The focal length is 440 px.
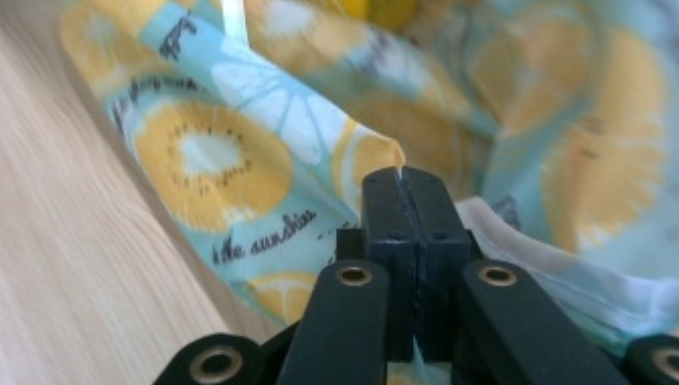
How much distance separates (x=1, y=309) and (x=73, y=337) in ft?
0.087

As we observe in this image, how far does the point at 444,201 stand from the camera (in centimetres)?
9.0

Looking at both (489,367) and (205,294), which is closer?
(489,367)

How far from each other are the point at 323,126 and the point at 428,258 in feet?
0.159

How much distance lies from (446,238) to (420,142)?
0.311 feet

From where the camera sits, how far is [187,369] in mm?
56

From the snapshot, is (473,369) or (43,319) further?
(43,319)

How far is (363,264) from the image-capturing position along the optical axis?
0.246 feet

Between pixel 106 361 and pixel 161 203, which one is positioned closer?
pixel 106 361

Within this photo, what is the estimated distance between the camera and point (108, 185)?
0.537 ft

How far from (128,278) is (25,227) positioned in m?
0.043

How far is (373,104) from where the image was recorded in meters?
0.171

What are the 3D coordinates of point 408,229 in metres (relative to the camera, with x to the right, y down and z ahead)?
(0.013, 0.007, 0.081)

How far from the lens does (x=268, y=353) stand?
2.45 inches

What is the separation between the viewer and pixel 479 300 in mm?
64

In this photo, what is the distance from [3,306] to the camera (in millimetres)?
146

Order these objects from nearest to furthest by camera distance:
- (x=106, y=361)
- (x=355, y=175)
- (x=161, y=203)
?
(x=355, y=175)
(x=106, y=361)
(x=161, y=203)

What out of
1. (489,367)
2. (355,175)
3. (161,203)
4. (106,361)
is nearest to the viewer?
(489,367)

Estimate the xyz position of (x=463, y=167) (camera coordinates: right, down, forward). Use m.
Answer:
(0.047, -0.010, 0.164)

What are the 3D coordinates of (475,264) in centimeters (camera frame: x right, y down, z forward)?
(2.3, 1.2, 7.3)

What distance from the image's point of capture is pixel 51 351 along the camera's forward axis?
0.457 feet

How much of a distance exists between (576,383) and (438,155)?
4.87 inches
